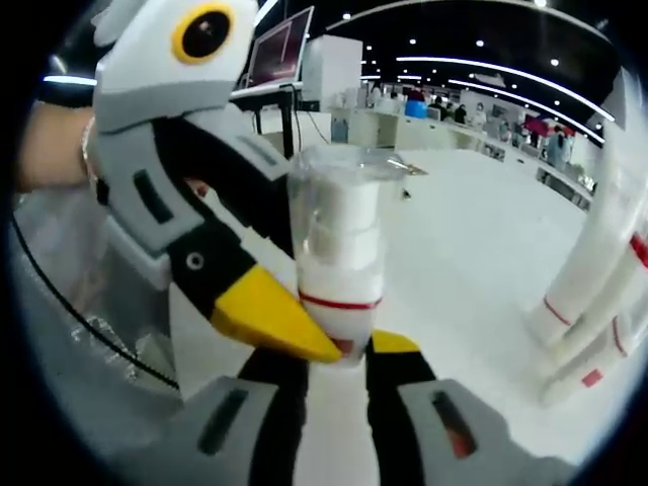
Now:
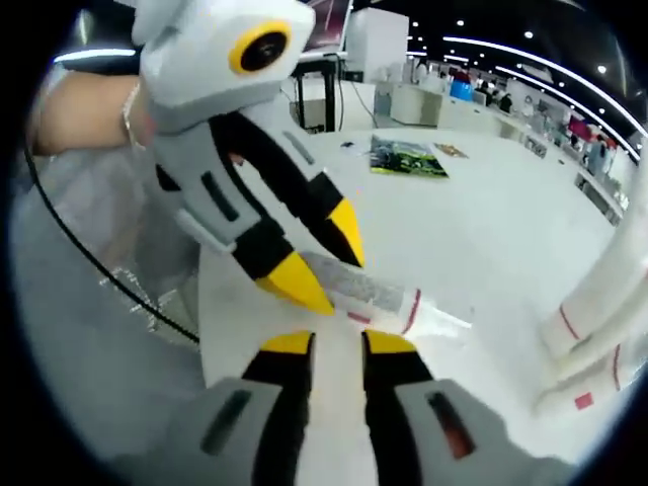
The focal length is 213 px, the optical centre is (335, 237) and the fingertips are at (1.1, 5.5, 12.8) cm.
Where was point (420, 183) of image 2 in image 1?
[384, 204]
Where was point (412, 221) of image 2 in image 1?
[380, 241]
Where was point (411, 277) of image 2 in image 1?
[387, 291]
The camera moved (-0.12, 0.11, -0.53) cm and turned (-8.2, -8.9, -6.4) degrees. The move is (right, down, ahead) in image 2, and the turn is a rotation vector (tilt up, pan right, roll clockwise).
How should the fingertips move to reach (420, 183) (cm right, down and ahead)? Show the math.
Match in image 1: (384, 204)
Lens distortion: small
Corrected for the turn = (384, 204) rotated by (8.2, 8.9, 6.4) degrees = (428, 177)
Shift in x = 428 - 420 = 8 px, too small to triangulate
Estimated depth ≈ 26.8 cm
Right of the camera ≈ 11.7 cm
Down from the camera ≈ -7.4 cm
Offset = (right, down, depth) - fingertips = (11.7, -7.4, 26.8) - (1.1, 5.5, 12.8) = (10.6, -12.9, 14.0) cm
If I closed now, would that point be between the fingertips? no
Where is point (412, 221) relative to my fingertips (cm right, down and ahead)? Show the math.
Match in image 1: (380, 241)
Lens distortion: small
Corrected for the turn = (380, 241) rotated by (8.2, 8.9, 6.4) degrees = (417, 217)
Shift in x = 417 - 412 = 5 px, too small to triangulate
Estimated depth ≈ 21.1 cm
Right of the camera ≈ 8.1 cm
Down from the camera ≈ -1.7 cm
Offset = (right, down, depth) - fingertips = (8.1, -1.7, 21.1) - (1.1, 5.5, 12.8) = (7.0, -7.2, 8.3) cm
If I closed now, would that point be between the fingertips? no
